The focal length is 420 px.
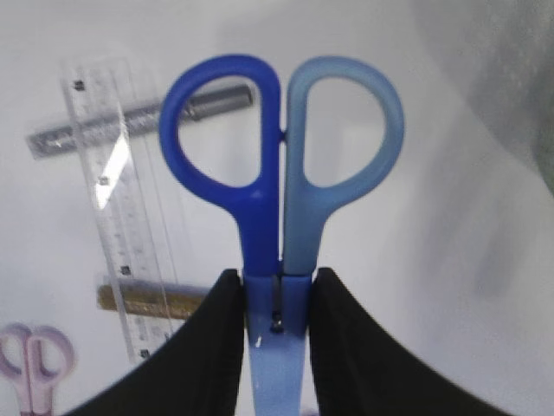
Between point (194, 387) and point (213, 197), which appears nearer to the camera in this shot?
point (194, 387)

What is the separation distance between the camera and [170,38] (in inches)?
8.96

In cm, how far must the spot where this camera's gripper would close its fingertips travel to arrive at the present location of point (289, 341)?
1.8

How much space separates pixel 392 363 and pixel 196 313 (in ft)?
0.14

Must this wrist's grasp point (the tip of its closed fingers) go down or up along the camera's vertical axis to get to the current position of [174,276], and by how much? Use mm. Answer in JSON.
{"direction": "down", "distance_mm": 25}

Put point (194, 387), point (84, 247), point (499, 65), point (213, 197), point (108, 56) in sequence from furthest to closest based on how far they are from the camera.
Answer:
1. point (84, 247)
2. point (108, 56)
3. point (499, 65)
4. point (213, 197)
5. point (194, 387)

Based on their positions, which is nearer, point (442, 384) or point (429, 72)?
point (442, 384)

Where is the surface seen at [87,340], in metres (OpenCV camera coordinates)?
(-0.120, 0.093, 0.270)

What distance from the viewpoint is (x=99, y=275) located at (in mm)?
261

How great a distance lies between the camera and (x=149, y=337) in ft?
0.87

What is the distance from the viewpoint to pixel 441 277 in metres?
0.24

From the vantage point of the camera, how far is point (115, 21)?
0.23m

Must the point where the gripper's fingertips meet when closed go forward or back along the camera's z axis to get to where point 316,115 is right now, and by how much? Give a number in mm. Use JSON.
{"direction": "forward", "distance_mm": 106}

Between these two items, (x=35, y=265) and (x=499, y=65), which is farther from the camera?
(x=35, y=265)

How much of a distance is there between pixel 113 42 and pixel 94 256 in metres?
0.12

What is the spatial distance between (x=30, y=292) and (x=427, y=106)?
0.26 metres

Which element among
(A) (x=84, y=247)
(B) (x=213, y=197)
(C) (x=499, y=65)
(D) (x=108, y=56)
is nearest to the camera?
(B) (x=213, y=197)

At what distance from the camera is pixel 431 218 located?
0.755 ft

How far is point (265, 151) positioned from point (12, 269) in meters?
0.24

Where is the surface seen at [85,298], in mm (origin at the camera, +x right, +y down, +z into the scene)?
(-120, 66, 265)

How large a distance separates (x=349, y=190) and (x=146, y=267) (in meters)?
0.18

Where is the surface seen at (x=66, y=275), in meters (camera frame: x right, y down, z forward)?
(-0.131, 0.051, 0.264)

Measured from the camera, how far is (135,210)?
249 millimetres

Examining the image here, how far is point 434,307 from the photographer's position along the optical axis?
0.786ft

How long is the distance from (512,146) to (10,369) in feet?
1.09

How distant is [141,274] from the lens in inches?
10.05

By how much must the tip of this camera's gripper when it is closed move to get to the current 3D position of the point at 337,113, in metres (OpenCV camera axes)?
(0.032, -0.067, 0.104)
